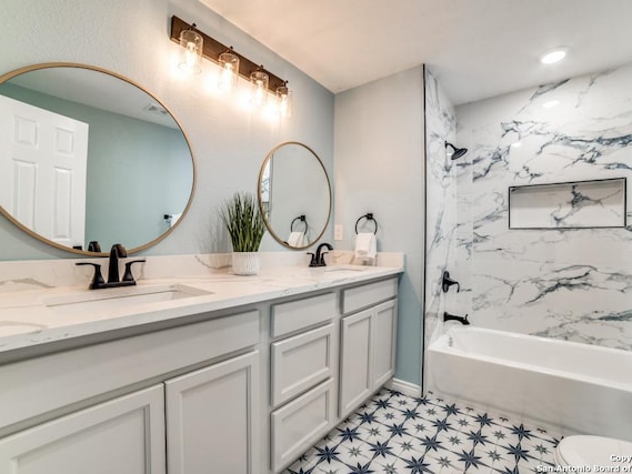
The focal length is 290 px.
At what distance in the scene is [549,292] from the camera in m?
2.24

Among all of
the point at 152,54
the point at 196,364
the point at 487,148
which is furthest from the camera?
the point at 487,148

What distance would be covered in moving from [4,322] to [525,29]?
2.60 metres

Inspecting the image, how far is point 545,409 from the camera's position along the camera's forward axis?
1.70 metres

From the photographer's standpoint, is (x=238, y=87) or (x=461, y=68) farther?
(x=461, y=68)

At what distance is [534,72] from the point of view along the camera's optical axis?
212 centimetres

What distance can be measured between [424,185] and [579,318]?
1539mm

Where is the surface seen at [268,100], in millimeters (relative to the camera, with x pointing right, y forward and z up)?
(-312, 1949, 902)

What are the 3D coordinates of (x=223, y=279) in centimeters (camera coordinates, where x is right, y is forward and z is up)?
(-44, 144, -20)

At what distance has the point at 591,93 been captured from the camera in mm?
2102

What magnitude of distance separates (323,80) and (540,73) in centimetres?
161

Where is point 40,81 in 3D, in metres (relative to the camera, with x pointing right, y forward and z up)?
(-1.02, 1.12, 0.58)

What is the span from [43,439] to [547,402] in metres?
2.28

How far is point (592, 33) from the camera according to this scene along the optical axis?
170 cm

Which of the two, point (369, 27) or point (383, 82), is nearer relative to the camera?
point (369, 27)

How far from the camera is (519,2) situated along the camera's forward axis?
1.49 metres

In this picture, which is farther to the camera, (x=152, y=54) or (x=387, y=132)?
(x=387, y=132)

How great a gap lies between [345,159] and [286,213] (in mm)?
752

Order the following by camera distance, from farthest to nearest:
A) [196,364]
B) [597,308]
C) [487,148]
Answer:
[487,148], [597,308], [196,364]

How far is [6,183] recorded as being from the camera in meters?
1.06

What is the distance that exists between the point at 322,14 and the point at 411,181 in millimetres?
1152

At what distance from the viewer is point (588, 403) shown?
1.58 meters

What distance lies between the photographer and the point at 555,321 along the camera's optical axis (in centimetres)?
222
